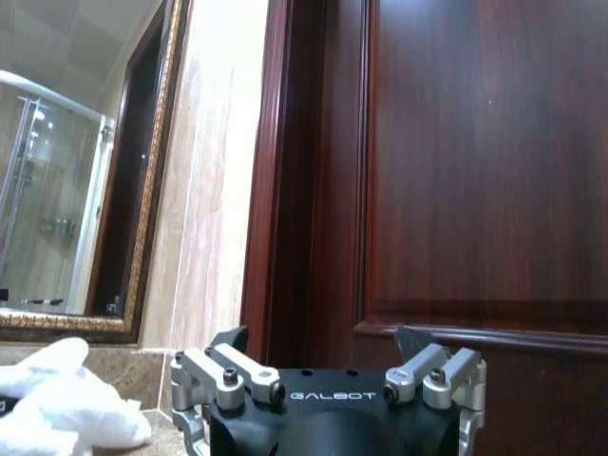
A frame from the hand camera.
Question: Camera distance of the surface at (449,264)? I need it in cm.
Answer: 45.3

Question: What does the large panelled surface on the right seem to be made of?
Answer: Dark, polished wood

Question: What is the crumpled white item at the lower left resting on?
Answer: A stone-look counter

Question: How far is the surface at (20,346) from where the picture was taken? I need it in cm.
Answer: 62.7

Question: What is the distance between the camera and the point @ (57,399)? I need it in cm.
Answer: 47.1

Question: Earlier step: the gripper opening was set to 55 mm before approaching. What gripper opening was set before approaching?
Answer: 55 mm

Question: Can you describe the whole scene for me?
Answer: The camera looks up past a black and silver robot gripper in what appears to be a bathroom. A dark reddish-brown panelled door fills the right side, while a framed mirror on the left reflects a glass shower enclosure. Crumpled white material lies on a counter below the mirror.

